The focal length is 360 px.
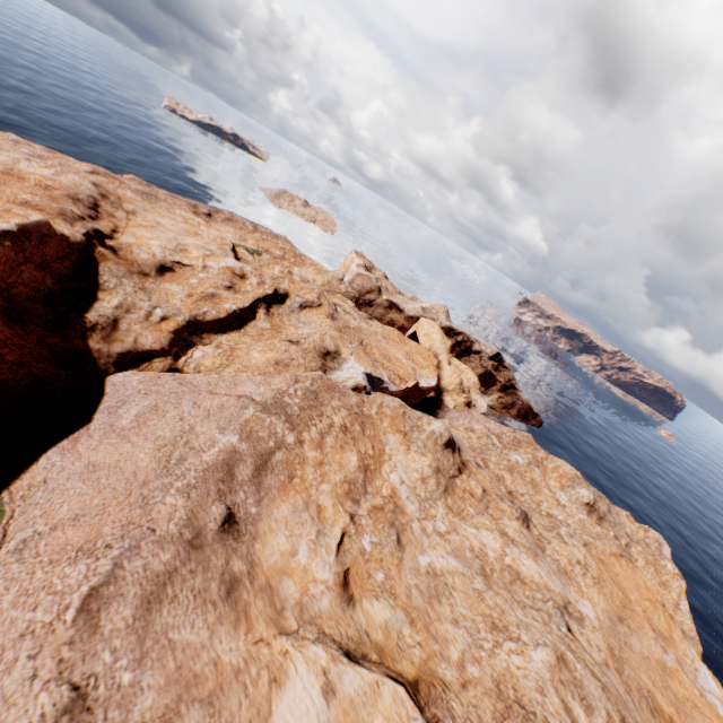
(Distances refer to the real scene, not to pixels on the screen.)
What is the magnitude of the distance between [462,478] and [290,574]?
17.4 meters

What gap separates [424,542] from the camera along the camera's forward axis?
21.8 meters

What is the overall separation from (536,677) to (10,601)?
20.2 metres

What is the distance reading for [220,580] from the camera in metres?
13.8

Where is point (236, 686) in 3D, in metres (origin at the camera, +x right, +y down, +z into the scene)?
(-3.93, 10.23, 11.38)

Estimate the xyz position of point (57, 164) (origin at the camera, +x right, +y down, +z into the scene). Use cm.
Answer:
(-2777, -1798, 3297)

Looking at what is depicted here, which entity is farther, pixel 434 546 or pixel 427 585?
pixel 434 546

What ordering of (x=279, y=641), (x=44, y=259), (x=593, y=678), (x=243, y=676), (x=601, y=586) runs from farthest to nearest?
(x=601, y=586)
(x=44, y=259)
(x=593, y=678)
(x=279, y=641)
(x=243, y=676)

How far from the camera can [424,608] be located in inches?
709

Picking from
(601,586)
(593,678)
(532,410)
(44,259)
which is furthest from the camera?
(532,410)

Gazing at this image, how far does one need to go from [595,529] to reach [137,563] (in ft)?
116

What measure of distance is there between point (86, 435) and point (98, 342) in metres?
7.02

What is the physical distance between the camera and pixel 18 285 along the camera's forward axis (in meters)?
19.0

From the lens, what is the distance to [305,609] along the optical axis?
15.3 meters

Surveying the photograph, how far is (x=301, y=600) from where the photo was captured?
1545 cm

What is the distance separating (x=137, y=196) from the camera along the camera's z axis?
39.0 metres

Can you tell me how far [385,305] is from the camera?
63938 millimetres

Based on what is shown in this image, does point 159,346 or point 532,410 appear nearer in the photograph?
point 159,346

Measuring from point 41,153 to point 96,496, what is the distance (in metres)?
41.7

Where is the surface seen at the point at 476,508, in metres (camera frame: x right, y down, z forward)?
(8.66, 11.14, 27.31)

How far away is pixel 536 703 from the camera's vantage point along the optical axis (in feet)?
49.0

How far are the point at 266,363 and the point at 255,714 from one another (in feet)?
69.3

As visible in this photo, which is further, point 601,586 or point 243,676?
point 601,586
